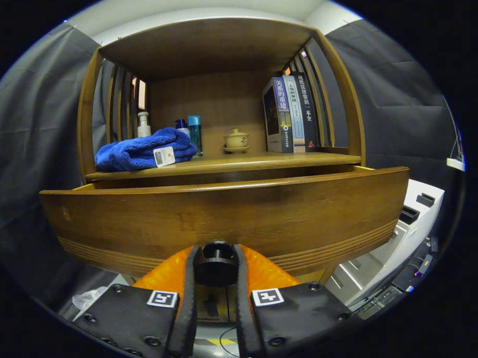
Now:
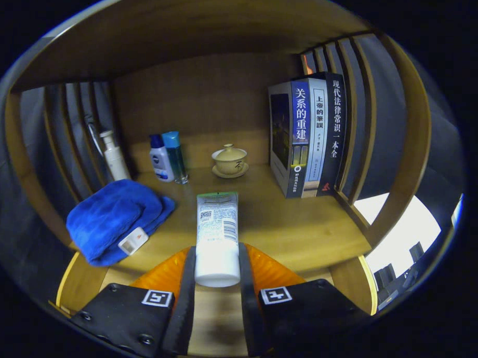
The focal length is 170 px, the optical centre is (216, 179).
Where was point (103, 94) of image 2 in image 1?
[143, 90]
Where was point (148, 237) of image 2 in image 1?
[175, 161]
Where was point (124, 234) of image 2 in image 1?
[160, 146]
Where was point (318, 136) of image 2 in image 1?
[295, 106]
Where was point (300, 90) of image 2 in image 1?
[278, 81]
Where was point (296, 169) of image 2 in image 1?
[285, 128]
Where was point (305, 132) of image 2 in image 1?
[286, 104]
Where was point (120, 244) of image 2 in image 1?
[154, 151]
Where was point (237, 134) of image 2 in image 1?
[241, 126]
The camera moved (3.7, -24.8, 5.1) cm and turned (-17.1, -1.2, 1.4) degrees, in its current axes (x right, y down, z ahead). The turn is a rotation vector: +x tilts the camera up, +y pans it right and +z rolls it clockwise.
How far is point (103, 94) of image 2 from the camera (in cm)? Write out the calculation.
Match in image 1: (143, 90)
Lens distortion: too large to triangulate
Depth by eye ≈ 34.6 cm
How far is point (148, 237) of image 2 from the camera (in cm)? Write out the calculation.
Match in image 1: (175, 161)
Lens distortion: too large to triangulate
Depth by eye ≈ 25.7 cm
